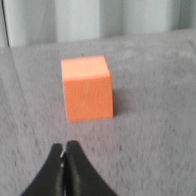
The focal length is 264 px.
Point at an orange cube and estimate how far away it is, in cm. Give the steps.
Position in the image: (86, 88)
Endpoints: (63, 91), (112, 86)
Span in the image = √((112 − 63)² + (91 − 86)²) = 49 px
Physical span ≈ 5.9 cm
Distance from the camera = focal length × physical span / span in the image = 264 × 5.9 / 49 = 31.8 cm
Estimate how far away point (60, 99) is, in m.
0.40
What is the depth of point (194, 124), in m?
0.31
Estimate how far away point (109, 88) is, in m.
0.32
